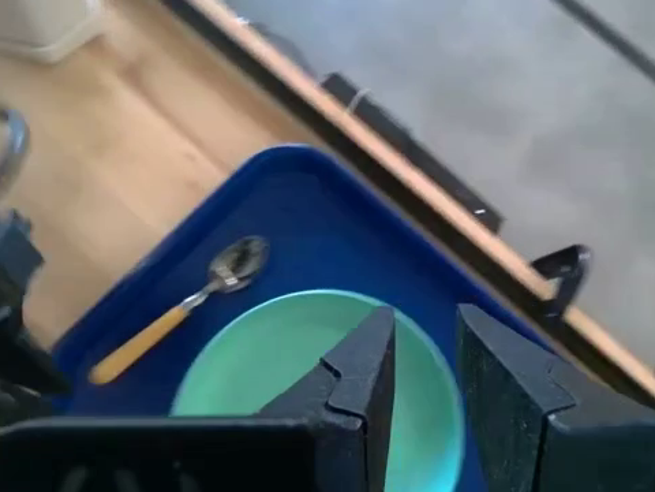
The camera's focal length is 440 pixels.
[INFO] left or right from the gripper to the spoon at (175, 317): Left.
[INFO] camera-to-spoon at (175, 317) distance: 0.42 metres.
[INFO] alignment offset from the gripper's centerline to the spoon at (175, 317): Left by 0.21 metres; down by 0.15 metres.
